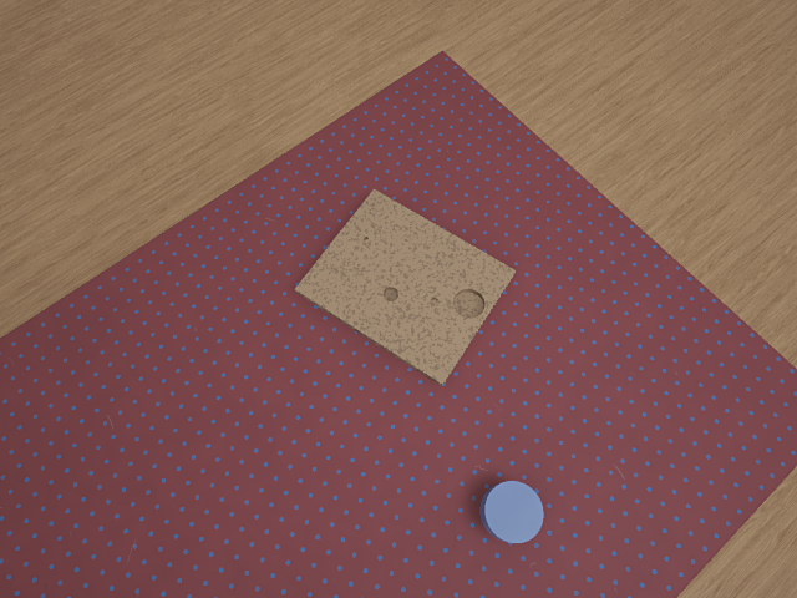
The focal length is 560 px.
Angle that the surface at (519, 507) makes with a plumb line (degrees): 90
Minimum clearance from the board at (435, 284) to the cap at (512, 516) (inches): 4
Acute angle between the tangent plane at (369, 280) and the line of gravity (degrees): 90
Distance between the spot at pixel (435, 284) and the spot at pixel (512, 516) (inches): 9
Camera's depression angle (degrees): 69
